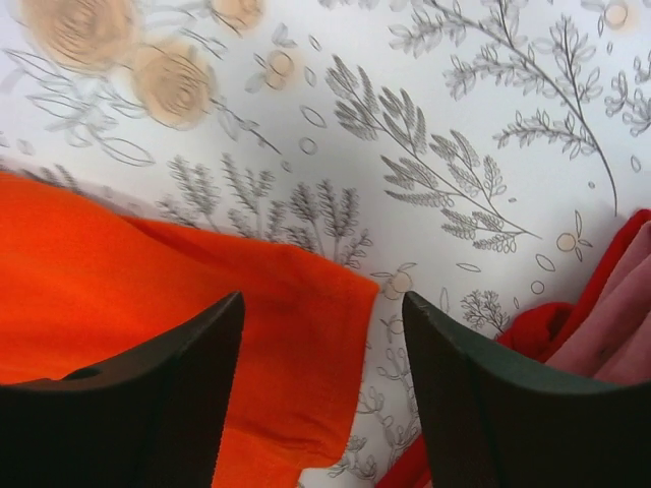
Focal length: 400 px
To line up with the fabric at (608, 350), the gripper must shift right.
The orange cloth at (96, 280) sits 9 cm from the gripper's fingertips.
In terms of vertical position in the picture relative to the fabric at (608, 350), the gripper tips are further up.
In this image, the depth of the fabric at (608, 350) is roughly 14 cm.
